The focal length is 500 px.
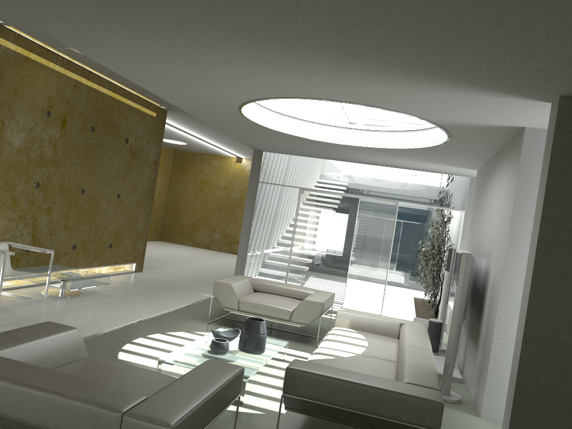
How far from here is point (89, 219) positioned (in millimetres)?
8127

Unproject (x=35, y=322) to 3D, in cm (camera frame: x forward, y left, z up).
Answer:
(536, 271, -117)

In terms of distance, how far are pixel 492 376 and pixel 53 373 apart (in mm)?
3732

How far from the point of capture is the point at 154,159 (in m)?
9.85

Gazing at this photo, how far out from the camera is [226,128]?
24.1ft

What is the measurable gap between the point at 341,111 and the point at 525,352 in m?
3.72

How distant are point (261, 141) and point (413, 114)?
3754 millimetres

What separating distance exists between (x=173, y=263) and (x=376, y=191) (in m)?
5.68

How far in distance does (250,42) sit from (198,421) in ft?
7.95

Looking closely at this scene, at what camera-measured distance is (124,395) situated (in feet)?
7.82

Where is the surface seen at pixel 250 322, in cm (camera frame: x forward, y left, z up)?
(477, 34, -104)

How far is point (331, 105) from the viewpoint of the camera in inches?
239

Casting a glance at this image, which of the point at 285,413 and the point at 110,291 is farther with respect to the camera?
the point at 110,291

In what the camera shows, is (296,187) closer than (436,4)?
No

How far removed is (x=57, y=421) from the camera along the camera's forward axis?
7.49 ft

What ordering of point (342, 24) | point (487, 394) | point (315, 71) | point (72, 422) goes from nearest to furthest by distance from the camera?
point (72, 422) < point (342, 24) < point (315, 71) < point (487, 394)

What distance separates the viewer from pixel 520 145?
4646 mm

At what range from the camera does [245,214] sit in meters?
9.33

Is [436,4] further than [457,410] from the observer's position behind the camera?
No

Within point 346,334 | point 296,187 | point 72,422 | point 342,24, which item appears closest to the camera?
point 72,422

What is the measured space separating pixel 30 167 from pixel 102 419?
543cm

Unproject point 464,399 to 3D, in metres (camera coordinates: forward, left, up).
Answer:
(5.00, -1.80, -1.87)

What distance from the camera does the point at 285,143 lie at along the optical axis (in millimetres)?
7943
